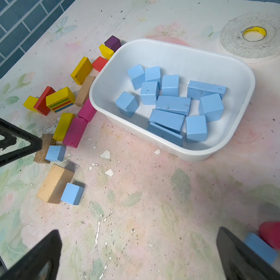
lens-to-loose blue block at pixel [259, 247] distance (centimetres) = 19
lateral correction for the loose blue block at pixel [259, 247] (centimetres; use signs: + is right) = 15
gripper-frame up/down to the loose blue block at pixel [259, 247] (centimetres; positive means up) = -10
